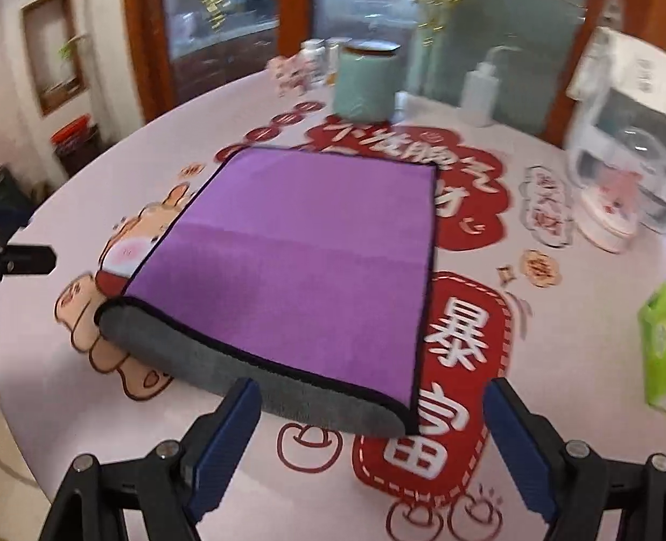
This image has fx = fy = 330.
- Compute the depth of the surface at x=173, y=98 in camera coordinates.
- That's 1102 millimeters.
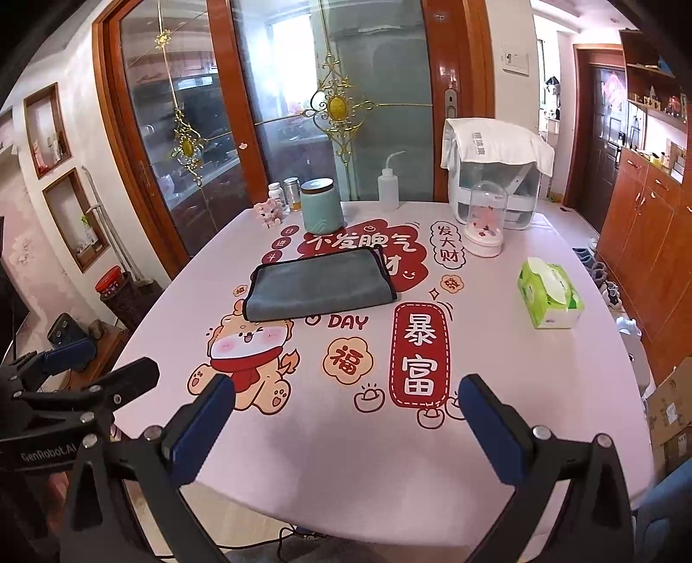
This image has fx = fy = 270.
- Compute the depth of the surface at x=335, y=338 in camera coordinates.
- That's 456 millimeters.
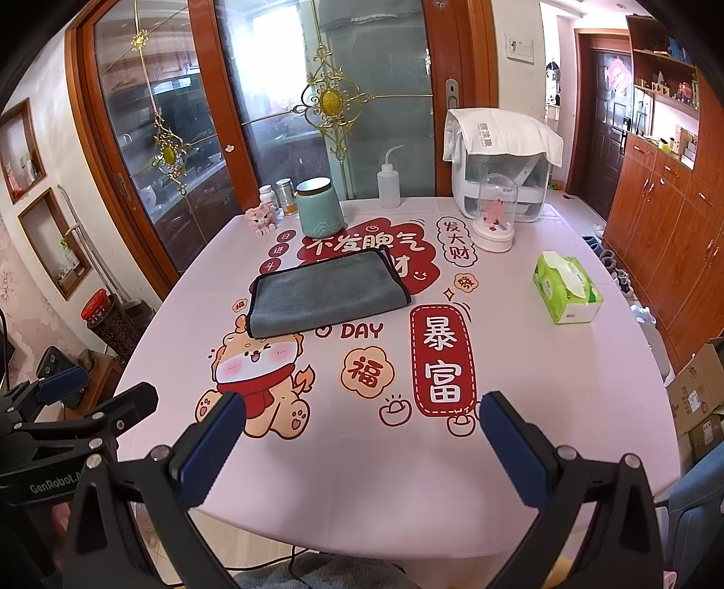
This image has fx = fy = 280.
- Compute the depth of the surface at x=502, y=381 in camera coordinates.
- That's 368 millimeters.
